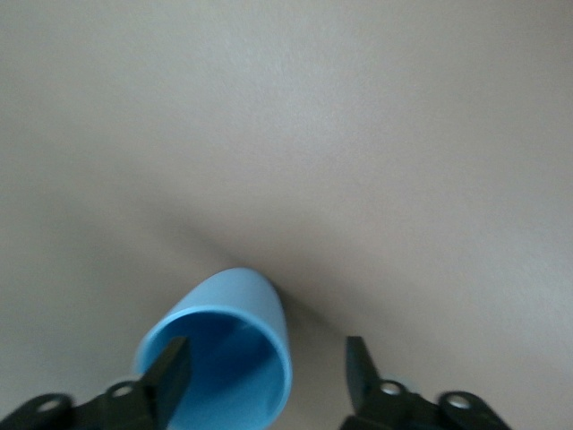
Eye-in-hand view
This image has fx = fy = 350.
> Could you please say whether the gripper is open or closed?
It is open.
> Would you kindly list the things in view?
A blue cup and two black gripper fingers are in view against a plain, pale surface.
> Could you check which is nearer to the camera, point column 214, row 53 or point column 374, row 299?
point column 214, row 53
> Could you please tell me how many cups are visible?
Just one.
